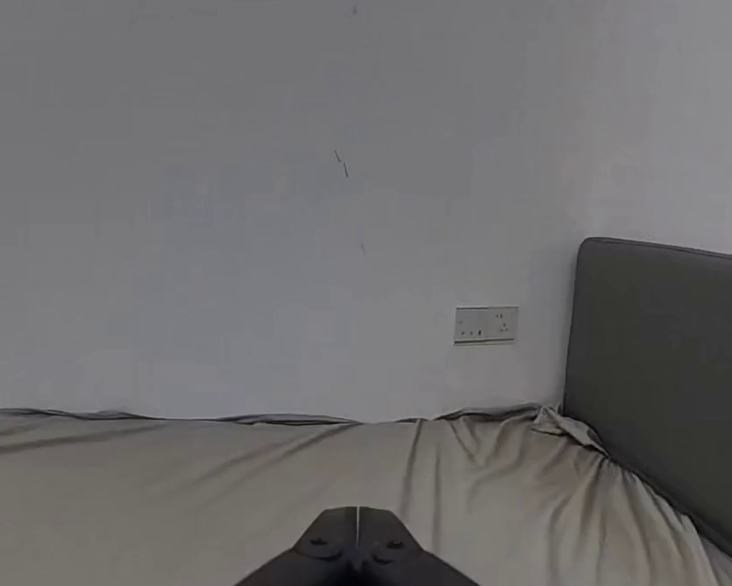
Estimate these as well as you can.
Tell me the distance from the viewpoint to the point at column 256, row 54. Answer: 110.0 centimeters
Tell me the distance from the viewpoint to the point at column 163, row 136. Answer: 109.6 centimeters
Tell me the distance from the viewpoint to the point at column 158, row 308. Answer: 116.0 centimeters
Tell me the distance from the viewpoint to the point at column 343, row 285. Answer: 122.9 centimeters
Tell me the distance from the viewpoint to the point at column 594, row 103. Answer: 124.8 centimeters
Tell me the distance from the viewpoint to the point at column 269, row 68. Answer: 111.1 centimeters
